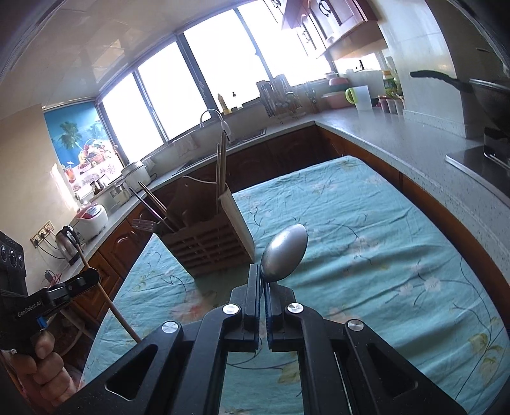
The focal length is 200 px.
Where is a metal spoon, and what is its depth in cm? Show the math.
Location: (284, 254)
Opposite edges: (263, 281), (304, 226)
Span in the image = √((304 − 263)² + (281 − 226)²) = 69 px
Physical span ≈ 3.8 cm
Depth = focal length × physical span / span in the image = 200 × 3.8 / 69 = 11.0 cm
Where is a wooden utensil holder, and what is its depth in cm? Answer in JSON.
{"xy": [207, 249], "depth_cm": 34.0}
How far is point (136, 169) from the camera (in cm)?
163.1
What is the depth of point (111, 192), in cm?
152.1
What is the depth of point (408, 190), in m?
0.360
